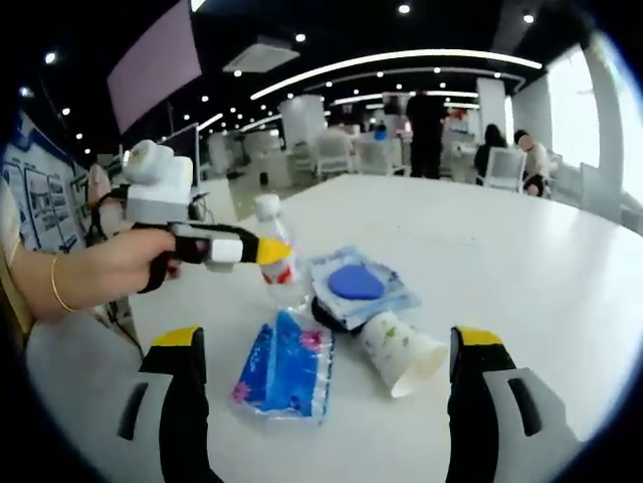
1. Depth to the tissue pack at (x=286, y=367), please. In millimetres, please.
around 205 millimetres
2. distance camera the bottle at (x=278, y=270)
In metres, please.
around 0.263 metres
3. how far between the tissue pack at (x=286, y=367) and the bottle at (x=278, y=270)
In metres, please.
around 0.121 metres
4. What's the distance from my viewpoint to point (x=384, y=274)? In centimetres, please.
around 33.7 centimetres
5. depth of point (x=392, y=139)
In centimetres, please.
around 289.9 centimetres
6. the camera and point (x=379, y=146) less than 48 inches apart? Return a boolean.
false
